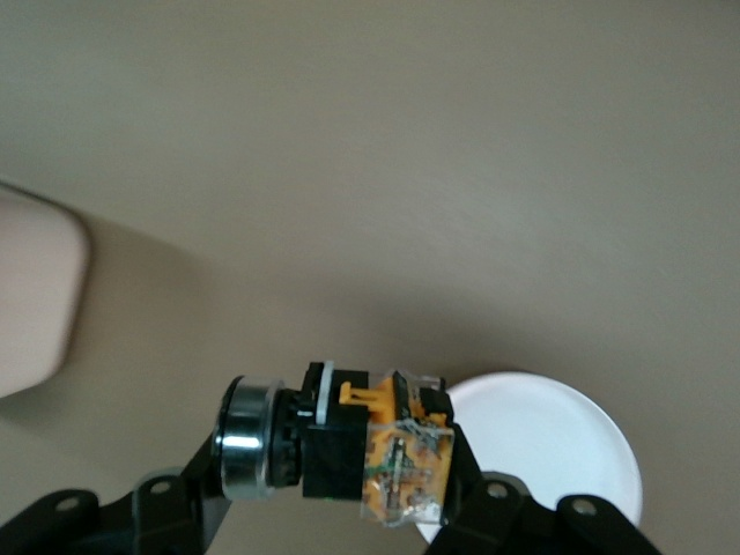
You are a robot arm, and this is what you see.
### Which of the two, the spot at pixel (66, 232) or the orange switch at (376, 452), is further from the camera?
The spot at pixel (66, 232), I'd say.

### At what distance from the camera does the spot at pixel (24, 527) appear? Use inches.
I'd say 3.8 in.

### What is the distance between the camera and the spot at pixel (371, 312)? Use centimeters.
It's roughly 40.7 cm from the lens.

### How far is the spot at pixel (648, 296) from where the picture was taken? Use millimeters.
It's 358 mm away.

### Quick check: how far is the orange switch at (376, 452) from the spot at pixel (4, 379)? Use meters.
roughly 0.433 m

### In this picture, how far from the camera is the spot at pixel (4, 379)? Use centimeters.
I'd estimate 39.8 cm.

